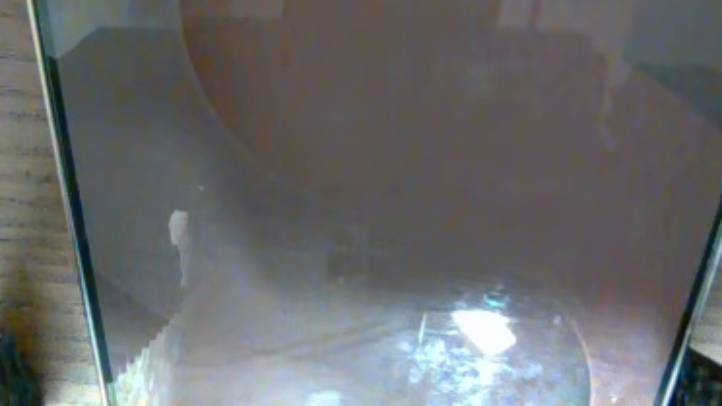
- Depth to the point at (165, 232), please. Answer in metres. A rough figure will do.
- It's 0.08 metres away.
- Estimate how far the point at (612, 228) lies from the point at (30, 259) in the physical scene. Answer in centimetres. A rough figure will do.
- Looks like 8 centimetres.
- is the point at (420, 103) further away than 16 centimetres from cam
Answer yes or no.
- No.
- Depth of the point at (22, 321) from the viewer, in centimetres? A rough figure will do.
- Depth: 9 centimetres.
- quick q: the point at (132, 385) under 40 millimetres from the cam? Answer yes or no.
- No.
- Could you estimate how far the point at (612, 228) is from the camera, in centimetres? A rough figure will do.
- Depth: 8 centimetres.
